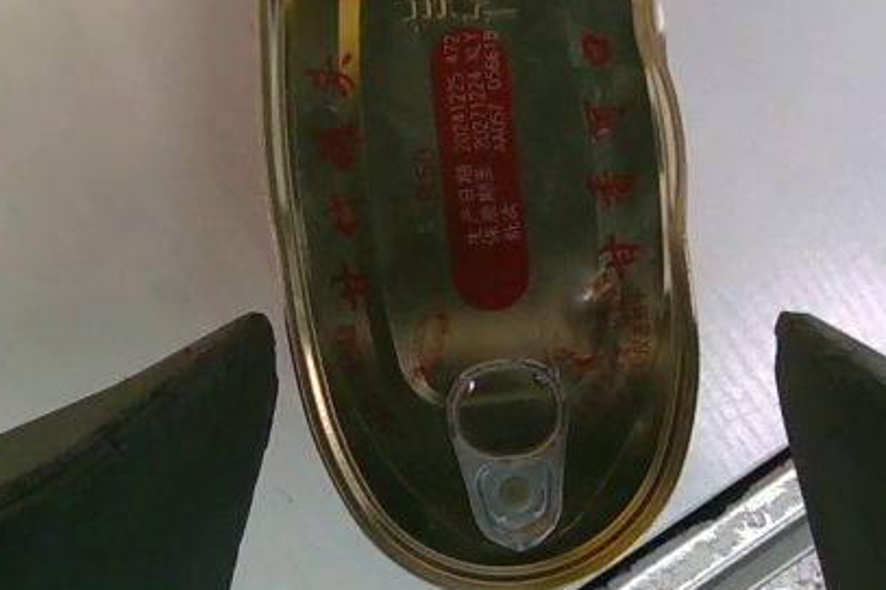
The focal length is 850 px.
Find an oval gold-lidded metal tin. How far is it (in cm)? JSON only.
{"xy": [477, 144], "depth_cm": 14.9}
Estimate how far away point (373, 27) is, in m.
0.15
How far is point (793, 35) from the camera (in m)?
0.19
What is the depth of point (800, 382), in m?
0.14
